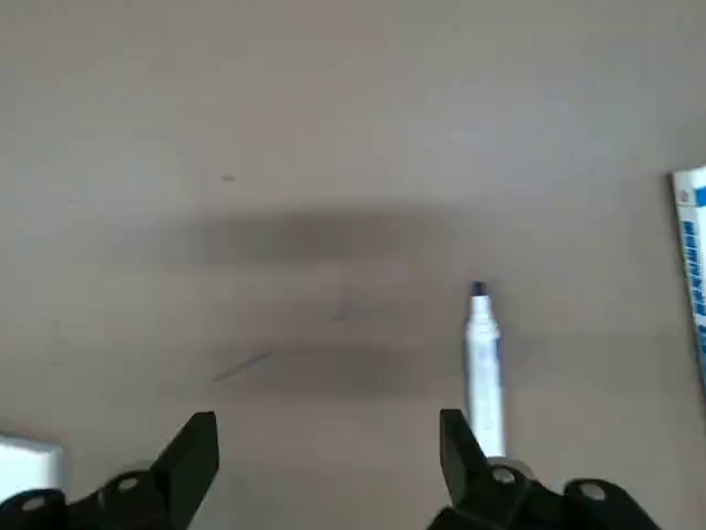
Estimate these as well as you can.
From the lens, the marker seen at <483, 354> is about 23.4cm away.
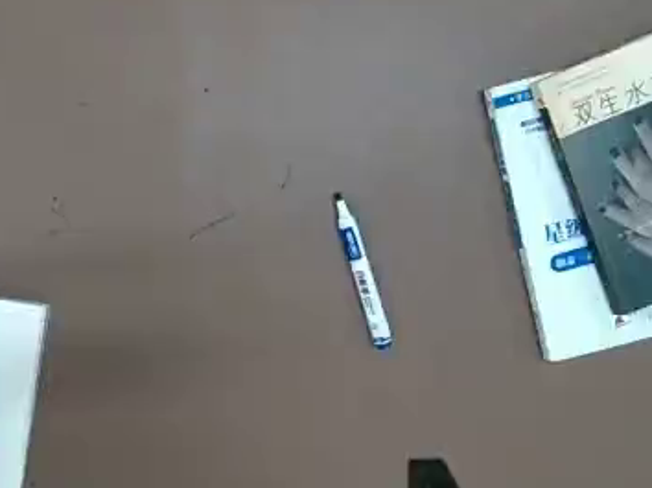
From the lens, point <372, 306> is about 60.9cm away.
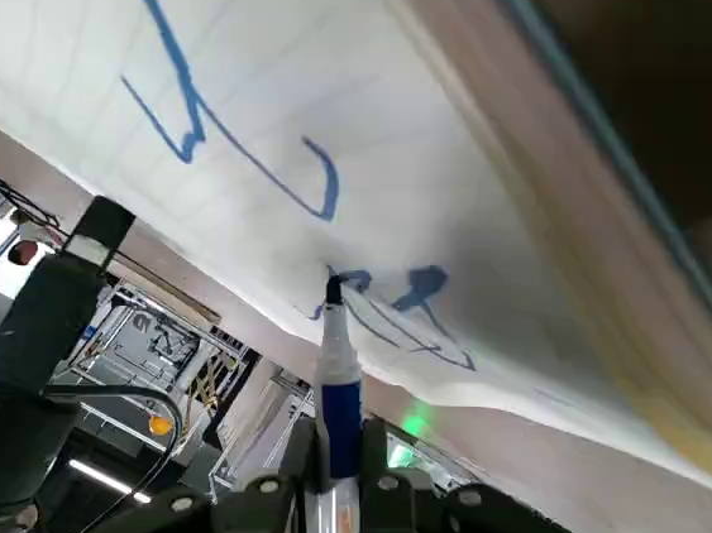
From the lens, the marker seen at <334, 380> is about 13.7cm away.
